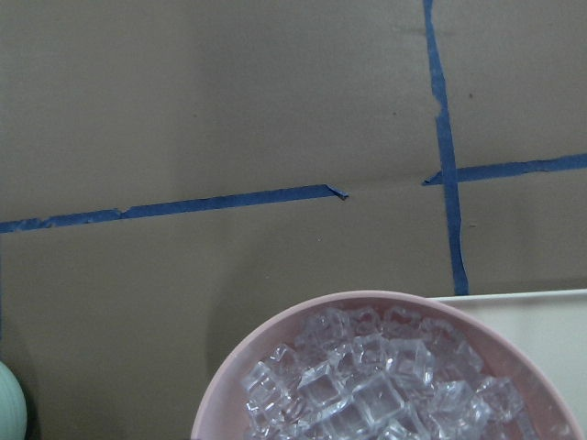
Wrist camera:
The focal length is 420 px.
Guess how far point (451,388) is from the lens. (in inches) Roughly is fine. Answer in JSON.
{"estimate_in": 10}
Estimate depth: point (87,325). (in inches) Roughly is fine. Answer in JSON.
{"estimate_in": 14}
Tell me the depth offset from point (430,305) to point (70,338). (in inches) Roughly is fine. Answer in JSON.
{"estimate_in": 5}
At what distance from the camera does point (517,275) appear in inches? Roughly is fine. Answer in JSON.
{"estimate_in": 12}
